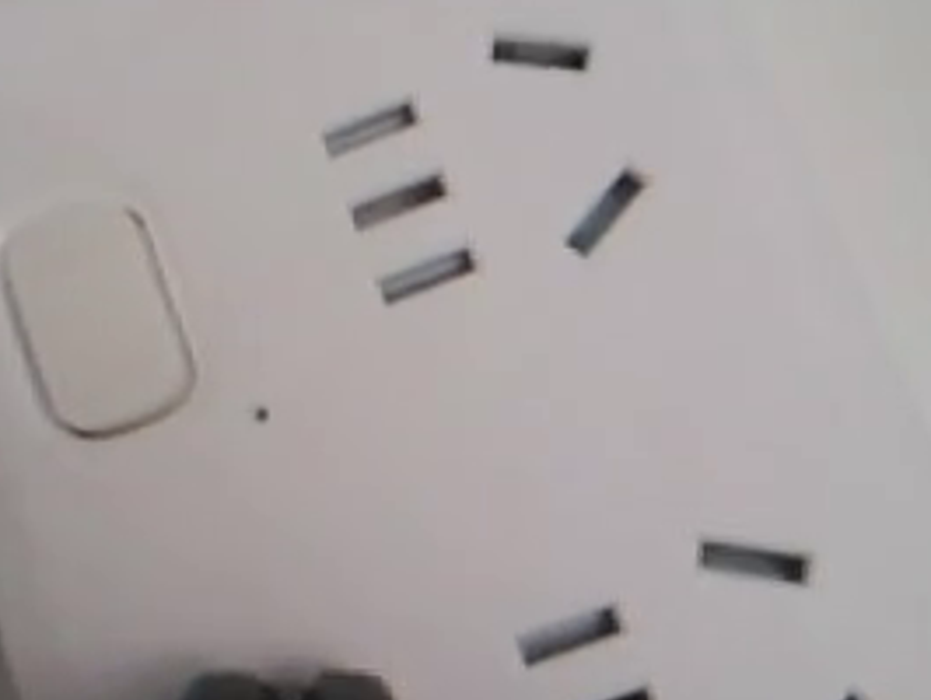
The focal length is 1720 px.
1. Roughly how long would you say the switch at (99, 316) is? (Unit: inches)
0.7 inches.
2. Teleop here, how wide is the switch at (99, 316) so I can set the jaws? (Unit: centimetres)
1.3 centimetres.
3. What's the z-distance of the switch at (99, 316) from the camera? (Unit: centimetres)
13.7 centimetres.
